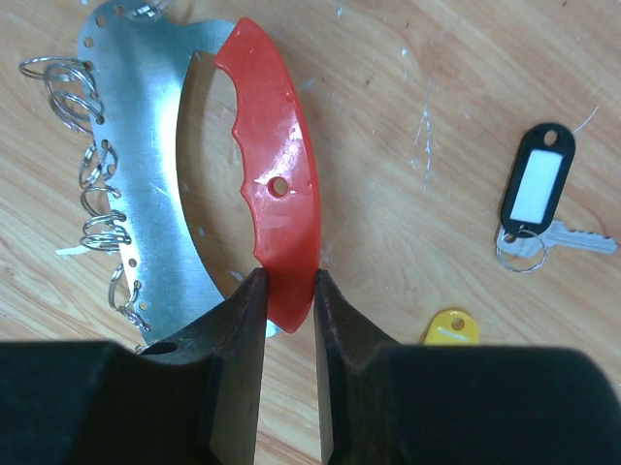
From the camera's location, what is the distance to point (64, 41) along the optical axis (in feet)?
0.50

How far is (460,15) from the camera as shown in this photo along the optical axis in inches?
5.69

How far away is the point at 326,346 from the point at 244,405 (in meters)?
0.02

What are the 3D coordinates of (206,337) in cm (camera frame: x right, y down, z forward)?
(-2.2, 2.3, 8.1)

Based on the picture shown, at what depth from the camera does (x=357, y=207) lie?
0.17 meters

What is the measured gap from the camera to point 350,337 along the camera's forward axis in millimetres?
82

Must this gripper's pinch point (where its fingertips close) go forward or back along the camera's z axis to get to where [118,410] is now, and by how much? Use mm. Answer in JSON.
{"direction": "back", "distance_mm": 116}

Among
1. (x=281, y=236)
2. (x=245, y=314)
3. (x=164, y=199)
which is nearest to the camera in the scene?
(x=245, y=314)

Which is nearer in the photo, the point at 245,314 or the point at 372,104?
the point at 245,314

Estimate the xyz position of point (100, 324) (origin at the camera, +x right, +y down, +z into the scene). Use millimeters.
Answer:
(-104, 47, 188)

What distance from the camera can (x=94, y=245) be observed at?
17.6cm

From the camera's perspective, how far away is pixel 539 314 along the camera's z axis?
176 mm

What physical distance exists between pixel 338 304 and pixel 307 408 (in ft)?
0.38

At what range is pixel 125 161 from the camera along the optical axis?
161 mm

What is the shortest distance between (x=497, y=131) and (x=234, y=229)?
120mm

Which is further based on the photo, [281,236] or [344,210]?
[344,210]

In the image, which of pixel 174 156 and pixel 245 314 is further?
pixel 174 156

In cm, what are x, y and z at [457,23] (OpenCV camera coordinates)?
(5.8, -8.0, 14.5)

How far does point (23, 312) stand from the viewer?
0.615 ft

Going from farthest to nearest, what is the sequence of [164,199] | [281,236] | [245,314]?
[164,199]
[281,236]
[245,314]

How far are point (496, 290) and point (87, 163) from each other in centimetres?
19.4

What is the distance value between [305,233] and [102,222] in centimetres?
9.9

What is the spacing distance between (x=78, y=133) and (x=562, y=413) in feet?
0.62

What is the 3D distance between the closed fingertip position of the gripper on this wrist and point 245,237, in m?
0.04

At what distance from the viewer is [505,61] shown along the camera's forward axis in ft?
0.49

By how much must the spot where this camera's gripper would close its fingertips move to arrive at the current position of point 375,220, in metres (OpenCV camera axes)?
(0.037, -0.024, 0.019)

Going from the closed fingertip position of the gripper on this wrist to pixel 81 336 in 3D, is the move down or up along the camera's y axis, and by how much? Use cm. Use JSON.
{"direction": "down", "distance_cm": 3.5}
